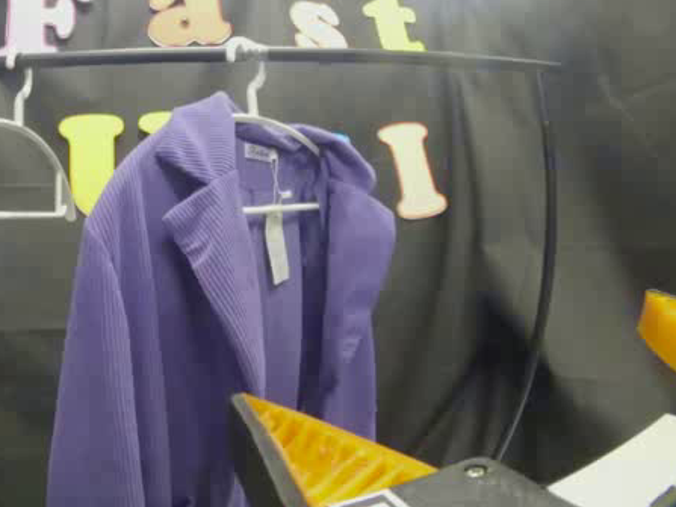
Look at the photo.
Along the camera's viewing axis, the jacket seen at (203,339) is 38.6 cm out.
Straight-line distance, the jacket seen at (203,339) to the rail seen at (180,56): 31.4 cm.
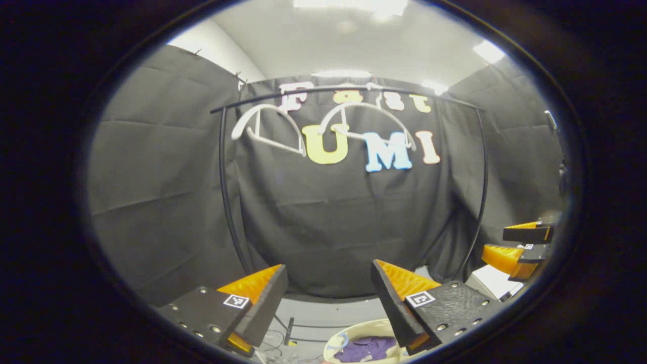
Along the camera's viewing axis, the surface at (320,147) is 101.4 cm out.
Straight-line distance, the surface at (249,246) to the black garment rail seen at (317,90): 115.9 cm.
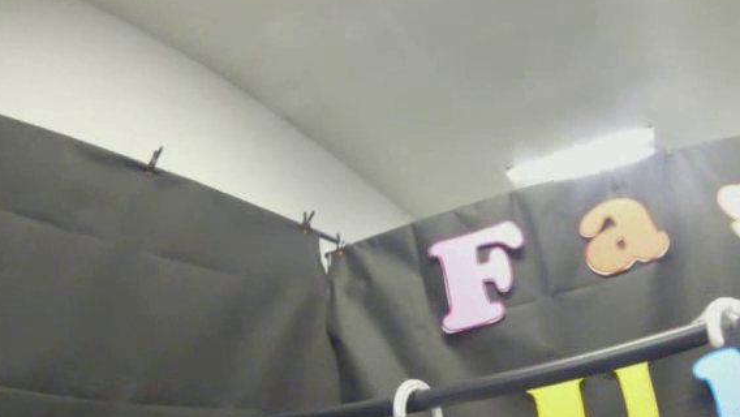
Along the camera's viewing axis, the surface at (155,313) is 85.3 cm out.
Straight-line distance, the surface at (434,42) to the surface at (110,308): 202.6 cm.
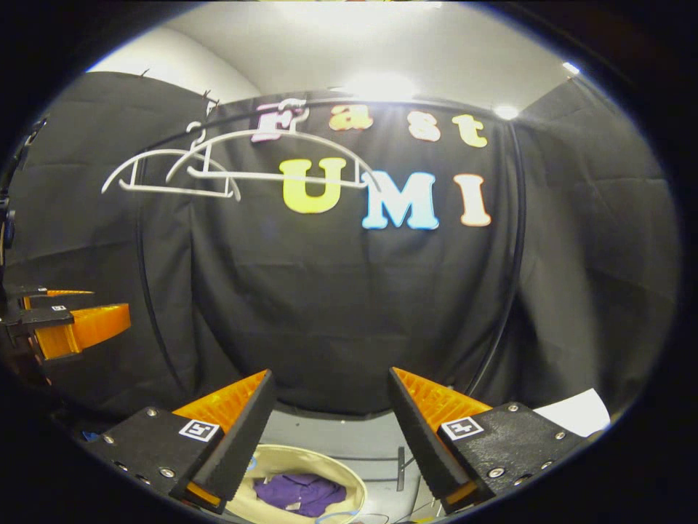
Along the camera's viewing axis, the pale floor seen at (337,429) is 102.3 cm out.
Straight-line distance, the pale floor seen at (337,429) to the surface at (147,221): 157.1 cm.
